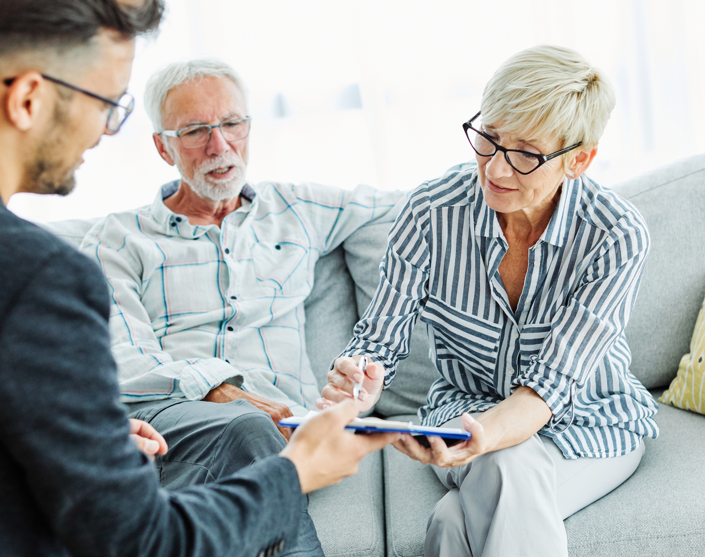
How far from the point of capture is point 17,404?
24.5 inches

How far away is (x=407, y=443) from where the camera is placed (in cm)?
110

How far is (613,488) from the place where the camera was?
1360 millimetres

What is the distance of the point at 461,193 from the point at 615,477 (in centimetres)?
73

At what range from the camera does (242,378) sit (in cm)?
165

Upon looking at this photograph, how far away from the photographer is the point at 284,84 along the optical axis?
2316mm

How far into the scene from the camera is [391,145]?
2.35 m

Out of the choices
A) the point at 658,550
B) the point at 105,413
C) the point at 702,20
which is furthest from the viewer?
the point at 702,20

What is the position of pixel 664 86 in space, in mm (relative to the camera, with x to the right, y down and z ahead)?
(1168, -718, 2273)

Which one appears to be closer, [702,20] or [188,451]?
[188,451]

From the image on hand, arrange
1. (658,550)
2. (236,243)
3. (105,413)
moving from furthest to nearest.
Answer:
(236,243)
(658,550)
(105,413)

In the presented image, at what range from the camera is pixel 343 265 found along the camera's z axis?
6.65 ft

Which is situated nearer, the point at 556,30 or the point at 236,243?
the point at 236,243

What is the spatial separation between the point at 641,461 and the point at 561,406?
397 mm

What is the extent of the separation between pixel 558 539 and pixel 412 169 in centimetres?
155

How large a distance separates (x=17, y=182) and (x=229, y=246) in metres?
1.12

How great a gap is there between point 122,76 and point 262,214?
3.77 feet

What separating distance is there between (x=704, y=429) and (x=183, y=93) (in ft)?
5.72

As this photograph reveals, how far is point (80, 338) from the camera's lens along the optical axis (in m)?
0.65

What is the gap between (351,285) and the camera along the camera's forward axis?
202 cm

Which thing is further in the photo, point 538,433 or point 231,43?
point 231,43

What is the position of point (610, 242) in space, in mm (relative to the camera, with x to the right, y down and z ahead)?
(538, -75, 1266)

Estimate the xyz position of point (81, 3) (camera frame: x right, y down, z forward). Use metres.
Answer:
(-0.32, -0.33, 0.72)
